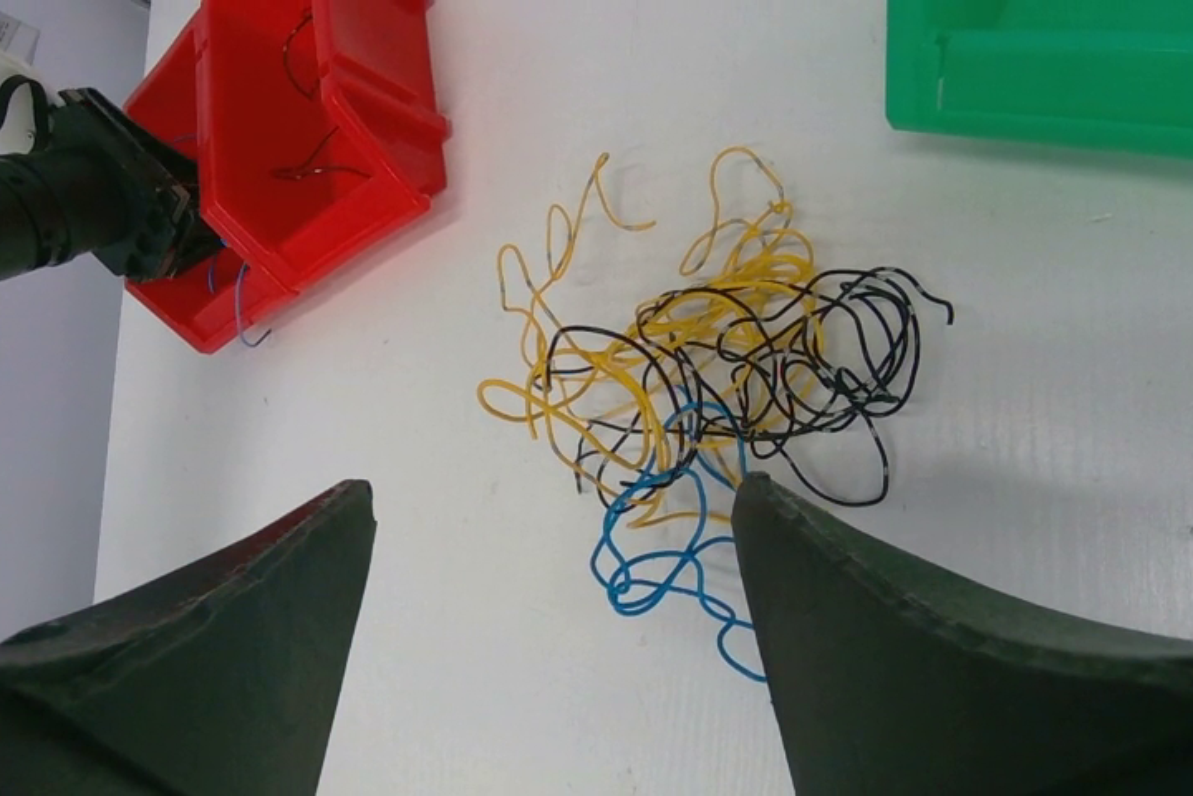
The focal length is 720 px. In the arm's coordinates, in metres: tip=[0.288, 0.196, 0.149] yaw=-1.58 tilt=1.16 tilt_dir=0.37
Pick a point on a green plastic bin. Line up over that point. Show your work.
Green plastic bin: pixel (1082, 73)
Spot straight below the gripper: (803, 496)
Error right in the picture ≈ 0.092 m
Error up in the picture ≈ 0.103 m
Picture right, in the arm's axes = (cos(yaw), sin(yaw)) = (cos(-1.58), sin(-1.58)) = (-0.009, -1.000)
Picture up, in the arm's axes = (-sin(yaw), cos(yaw)) = (1.000, -0.009)
Move = error right × picture right + error up × picture up = 0.092 × (-0.009, -1.000) + 0.103 × (1.000, -0.009) = (0.102, -0.093) m
Target = tip + move = (0.288, 0.196) + (0.102, -0.093) = (0.390, 0.103) m
Length of the move = √(0.102² + (-0.093)²) = 0.138 m
Lined up before moving (within 0.02 m)? 0.138 ≥ 0.02, so no
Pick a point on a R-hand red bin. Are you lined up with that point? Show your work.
R-hand red bin: pixel (297, 208)
Spot straight below the gripper: (803, 496)
Error right in the picture ≈ -0.284 m
Error up in the picture ≈ 0.173 m
Picture right, in the arm's axes = (cos(yaw), sin(yaw)) = (cos(-1.58), sin(-1.58)) = (-0.009, -1.000)
Picture up, in the arm's axes = (-sin(yaw), cos(yaw)) = (1.000, -0.009)
Move = error right × picture right + error up × picture up = -0.284 × (-0.009, -1.000) + 0.173 × (1.000, -0.009) = (0.176, 0.282) m
Target = tip + move = (0.288, 0.196) + (0.176, 0.282) = (0.464, 0.478) m
Length of the move = √(0.176² + 0.282²) = 0.332 m
Lined up (within 0.02 m)? 0.332 ≥ 0.02, so no
